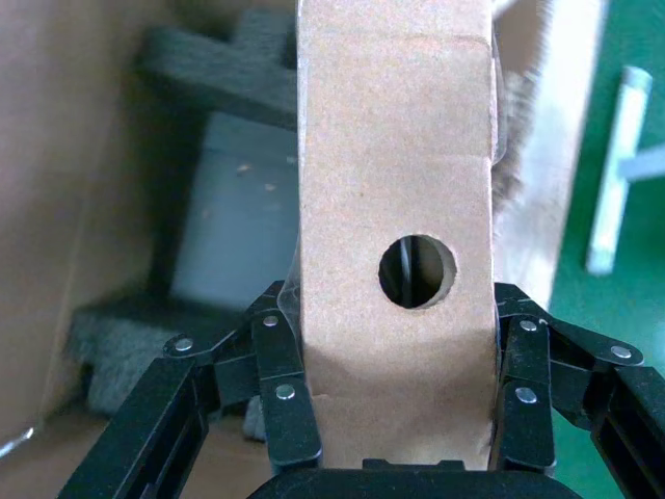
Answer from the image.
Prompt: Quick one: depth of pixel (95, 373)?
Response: Roughly 410 millimeters.

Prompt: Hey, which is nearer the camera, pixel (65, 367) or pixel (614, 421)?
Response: Pixel (614, 421) is nearer.

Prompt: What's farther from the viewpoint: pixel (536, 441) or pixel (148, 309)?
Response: Pixel (148, 309) is deeper.

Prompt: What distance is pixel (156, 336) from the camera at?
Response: It's roughly 403 millimeters from the lens.

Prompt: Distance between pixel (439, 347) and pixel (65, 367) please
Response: About 392 millimeters.

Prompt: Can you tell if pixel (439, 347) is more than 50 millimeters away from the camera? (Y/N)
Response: Y

